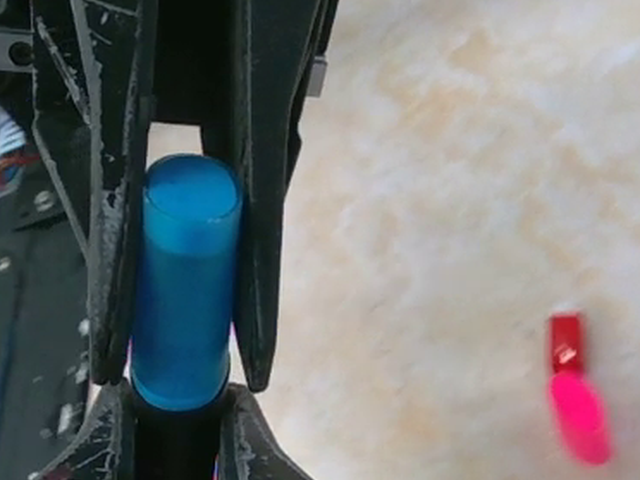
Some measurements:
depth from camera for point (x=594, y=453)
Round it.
I'd say 28 centimetres.
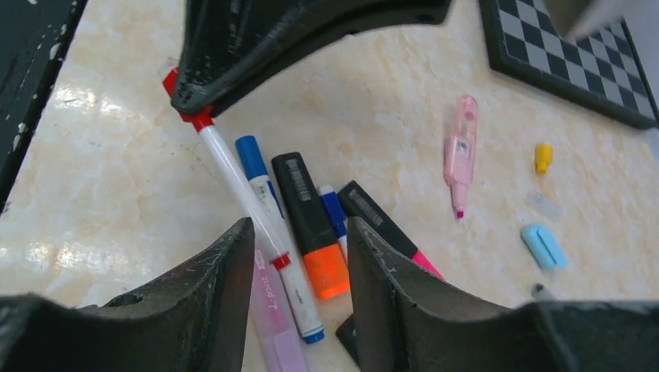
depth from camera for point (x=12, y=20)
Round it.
I'd say 23 centimetres.
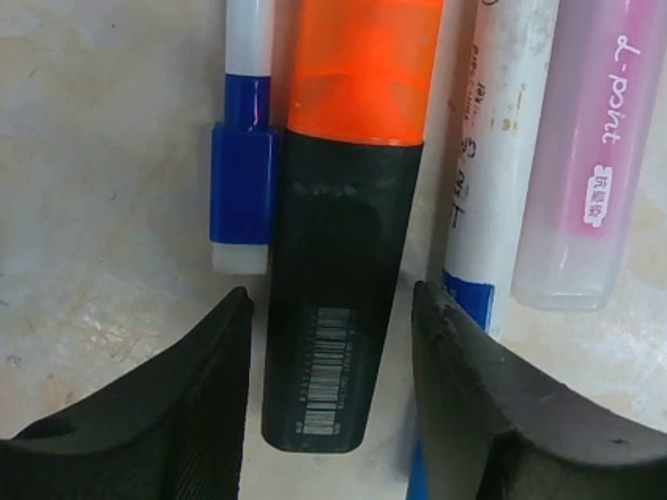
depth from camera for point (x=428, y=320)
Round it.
I'd say 13 centimetres.
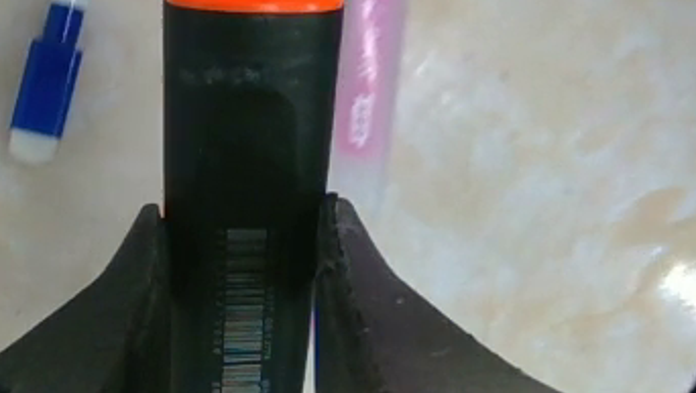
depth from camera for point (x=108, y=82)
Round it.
I'd say 22 centimetres.
